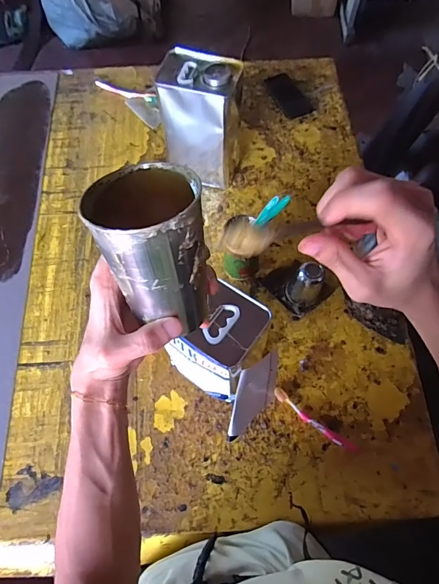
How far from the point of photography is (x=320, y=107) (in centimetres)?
109.9

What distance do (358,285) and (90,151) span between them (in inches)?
37.29

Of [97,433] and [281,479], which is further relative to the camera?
[281,479]

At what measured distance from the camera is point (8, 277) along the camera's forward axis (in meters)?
0.841

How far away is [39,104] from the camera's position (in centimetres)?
112.5

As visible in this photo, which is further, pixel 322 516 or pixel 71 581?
pixel 322 516

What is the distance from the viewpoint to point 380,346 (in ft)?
2.432

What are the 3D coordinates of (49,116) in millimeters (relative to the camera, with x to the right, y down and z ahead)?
(-460, -465, 1099)

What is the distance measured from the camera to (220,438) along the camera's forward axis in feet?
2.178

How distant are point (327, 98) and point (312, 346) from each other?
73.9 centimetres

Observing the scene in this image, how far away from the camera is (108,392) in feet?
1.009

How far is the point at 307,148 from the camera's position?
3.321ft

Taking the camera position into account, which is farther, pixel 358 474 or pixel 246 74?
pixel 246 74

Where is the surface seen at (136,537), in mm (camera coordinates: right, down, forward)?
(-79, 235, 331)

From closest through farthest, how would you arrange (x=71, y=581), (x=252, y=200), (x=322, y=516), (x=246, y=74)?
(x=71, y=581) < (x=322, y=516) < (x=252, y=200) < (x=246, y=74)

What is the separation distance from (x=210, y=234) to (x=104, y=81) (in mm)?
617

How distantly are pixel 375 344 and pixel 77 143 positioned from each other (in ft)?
2.925

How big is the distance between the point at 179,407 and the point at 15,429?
0.308 m

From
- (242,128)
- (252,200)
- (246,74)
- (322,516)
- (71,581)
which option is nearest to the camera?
(71,581)

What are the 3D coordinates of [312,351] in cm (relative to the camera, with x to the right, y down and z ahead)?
(18.7, 12.4, 74.4)

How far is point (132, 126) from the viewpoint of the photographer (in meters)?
1.078

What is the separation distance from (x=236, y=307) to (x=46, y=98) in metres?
0.955

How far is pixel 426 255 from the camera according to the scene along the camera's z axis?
24.8 cm
